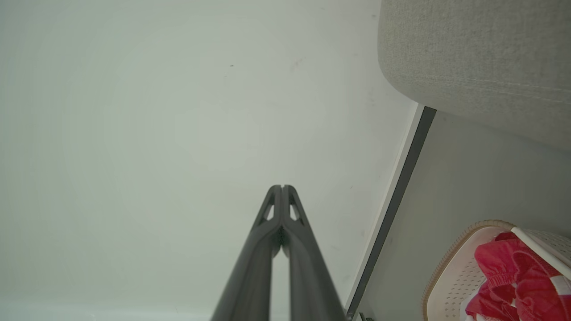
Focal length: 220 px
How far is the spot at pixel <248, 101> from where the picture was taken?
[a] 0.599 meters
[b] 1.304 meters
[a]
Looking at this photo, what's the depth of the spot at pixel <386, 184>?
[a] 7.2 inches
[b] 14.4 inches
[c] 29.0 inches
[c]
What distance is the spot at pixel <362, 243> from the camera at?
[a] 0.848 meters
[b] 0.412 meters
[a]
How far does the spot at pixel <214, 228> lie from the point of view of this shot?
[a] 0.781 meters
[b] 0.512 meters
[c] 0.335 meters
[a]
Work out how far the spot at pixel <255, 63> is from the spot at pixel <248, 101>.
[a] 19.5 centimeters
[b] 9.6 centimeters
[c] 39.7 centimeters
[b]
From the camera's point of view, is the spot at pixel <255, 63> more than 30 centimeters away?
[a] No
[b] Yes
[b]
